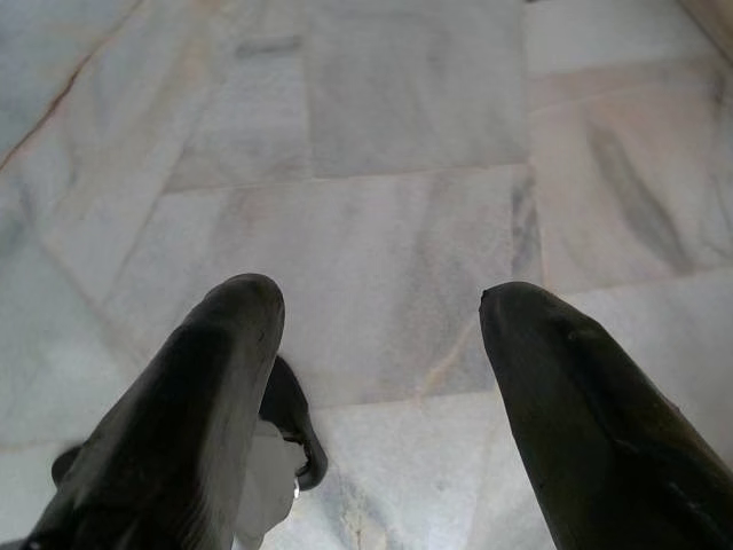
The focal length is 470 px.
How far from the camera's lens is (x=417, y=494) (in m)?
0.661

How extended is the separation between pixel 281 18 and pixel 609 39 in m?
0.548

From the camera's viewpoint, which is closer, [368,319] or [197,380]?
[197,380]

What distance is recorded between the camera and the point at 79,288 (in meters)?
0.659

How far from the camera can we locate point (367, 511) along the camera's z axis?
0.660 meters

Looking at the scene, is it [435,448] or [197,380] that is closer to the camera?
[197,380]

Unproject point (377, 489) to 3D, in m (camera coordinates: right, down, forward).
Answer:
(0.018, 0.318, 0.660)

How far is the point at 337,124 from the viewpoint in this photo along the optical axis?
0.675 m

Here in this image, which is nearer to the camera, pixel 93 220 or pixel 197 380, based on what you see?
pixel 197 380

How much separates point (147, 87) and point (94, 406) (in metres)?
0.462

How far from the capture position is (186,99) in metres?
0.670

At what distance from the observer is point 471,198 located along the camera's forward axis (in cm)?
67.8

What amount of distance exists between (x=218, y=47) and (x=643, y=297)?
0.727 meters

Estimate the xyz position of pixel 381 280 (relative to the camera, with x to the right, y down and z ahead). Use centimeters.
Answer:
(2.5, 1.8, 66.8)

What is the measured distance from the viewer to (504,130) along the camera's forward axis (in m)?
0.686

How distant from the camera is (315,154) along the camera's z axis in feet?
2.206

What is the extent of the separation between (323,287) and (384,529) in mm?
359

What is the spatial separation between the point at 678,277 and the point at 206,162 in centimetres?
72.3

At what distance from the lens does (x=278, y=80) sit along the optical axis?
0.674 m

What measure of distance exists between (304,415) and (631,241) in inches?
21.52

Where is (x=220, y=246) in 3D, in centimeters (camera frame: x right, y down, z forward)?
(-20.7, -2.9, 66.5)
